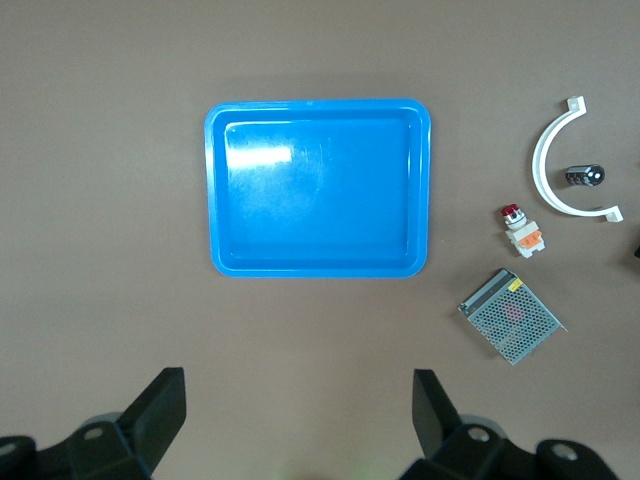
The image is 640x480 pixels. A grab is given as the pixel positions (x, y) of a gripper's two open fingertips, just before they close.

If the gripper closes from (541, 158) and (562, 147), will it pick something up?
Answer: No

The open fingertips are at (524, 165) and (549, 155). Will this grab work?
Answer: Yes

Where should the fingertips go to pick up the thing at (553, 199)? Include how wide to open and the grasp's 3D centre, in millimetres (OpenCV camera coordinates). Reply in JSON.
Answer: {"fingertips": [[527, 188], [548, 179]], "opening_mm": 33, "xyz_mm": [330, -92, 591]}

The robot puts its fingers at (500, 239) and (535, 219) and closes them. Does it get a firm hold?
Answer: Yes

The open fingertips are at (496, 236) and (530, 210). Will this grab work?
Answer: Yes

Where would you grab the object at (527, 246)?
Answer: [[496, 241], [541, 220]]

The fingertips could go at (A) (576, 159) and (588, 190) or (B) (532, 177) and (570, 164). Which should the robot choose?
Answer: A

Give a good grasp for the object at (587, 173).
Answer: [[581, 192], [584, 158]]

